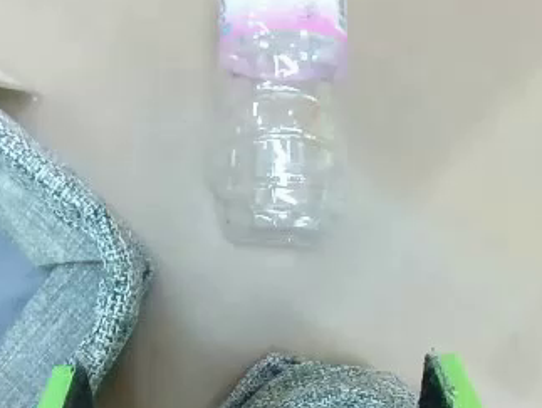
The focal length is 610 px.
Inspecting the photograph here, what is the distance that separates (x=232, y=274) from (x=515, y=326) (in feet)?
0.473

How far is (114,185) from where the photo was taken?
257mm

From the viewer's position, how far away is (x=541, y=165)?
29.9 centimetres

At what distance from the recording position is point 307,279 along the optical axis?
267 millimetres

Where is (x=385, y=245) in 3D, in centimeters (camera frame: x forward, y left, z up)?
(27.6, -5.2, -1.9)

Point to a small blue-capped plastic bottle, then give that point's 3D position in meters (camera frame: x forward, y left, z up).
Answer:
[282, 52], at (0.229, -0.005, 0.058)

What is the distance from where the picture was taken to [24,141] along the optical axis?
0.521 ft

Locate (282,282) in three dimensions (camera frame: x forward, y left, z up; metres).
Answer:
(0.264, -0.005, -0.034)

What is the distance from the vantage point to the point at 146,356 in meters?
0.249

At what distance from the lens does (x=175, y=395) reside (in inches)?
9.79

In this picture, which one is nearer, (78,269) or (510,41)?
(78,269)

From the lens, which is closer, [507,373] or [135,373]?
[135,373]

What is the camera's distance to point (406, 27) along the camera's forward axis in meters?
0.294

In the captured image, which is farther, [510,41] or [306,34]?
[510,41]

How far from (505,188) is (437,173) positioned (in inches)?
1.56

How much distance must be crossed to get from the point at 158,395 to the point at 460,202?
167mm

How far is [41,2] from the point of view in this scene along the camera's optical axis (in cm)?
26.1

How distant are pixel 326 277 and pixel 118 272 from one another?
0.131 m
